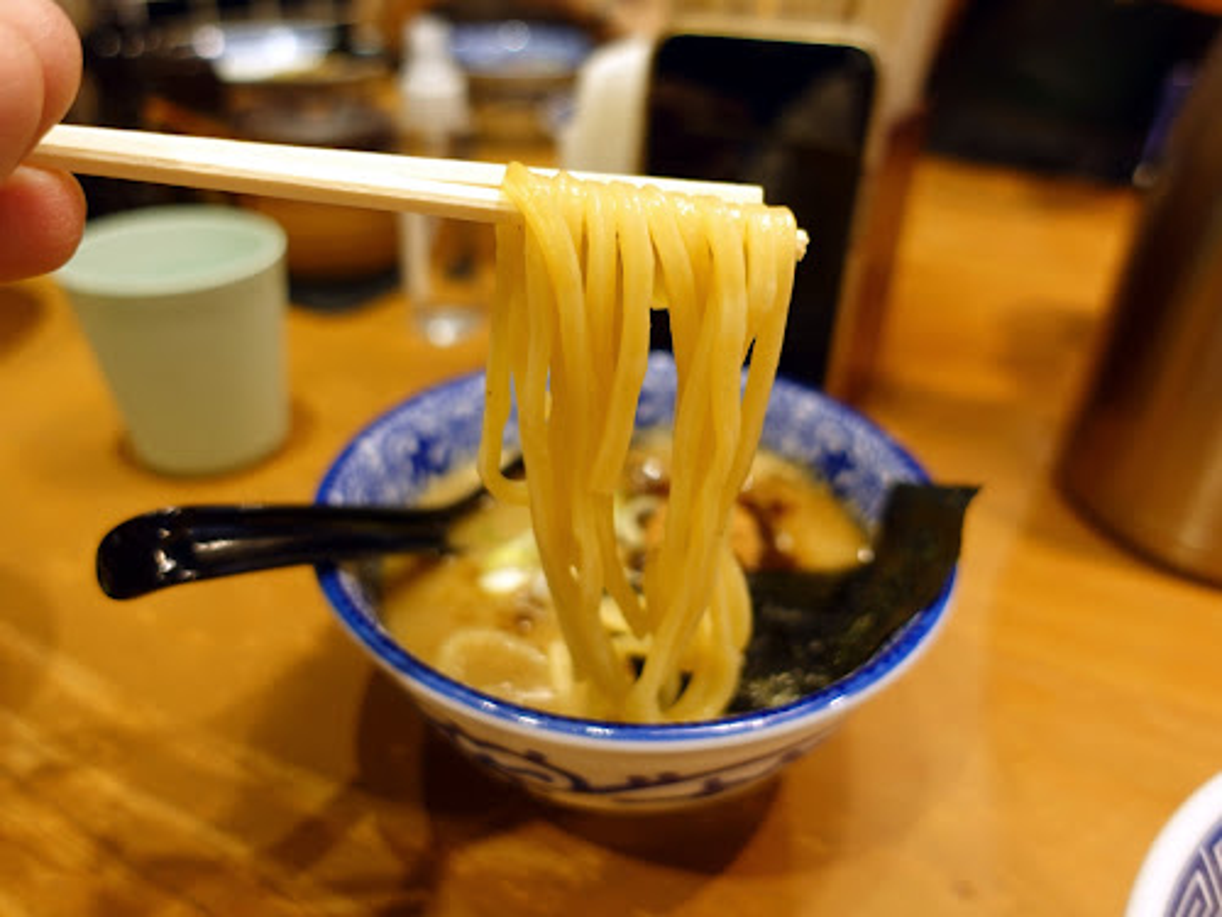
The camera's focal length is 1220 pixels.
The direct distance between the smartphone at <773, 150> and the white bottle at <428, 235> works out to 20.1 cm.
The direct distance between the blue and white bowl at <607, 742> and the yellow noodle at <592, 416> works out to 8.2 cm.
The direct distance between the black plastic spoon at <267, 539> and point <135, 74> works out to 35.3 cm.
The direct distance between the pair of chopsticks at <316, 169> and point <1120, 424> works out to 32.3 cm.
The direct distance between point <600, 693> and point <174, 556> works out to 11.7 cm.
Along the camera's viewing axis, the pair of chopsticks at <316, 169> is 27.5 cm out.
